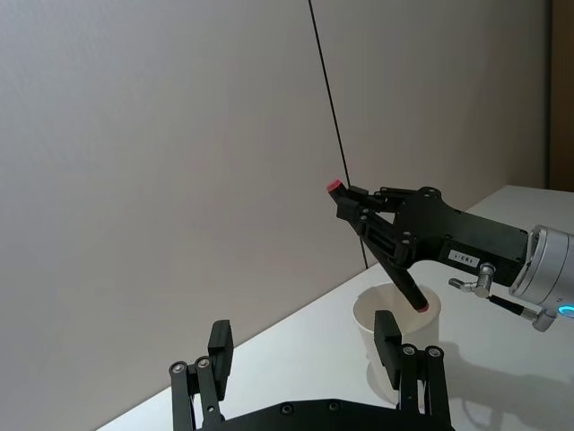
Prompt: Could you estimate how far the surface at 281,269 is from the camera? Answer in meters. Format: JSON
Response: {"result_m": 0.560}

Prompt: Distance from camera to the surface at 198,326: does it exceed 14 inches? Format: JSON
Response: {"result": true}

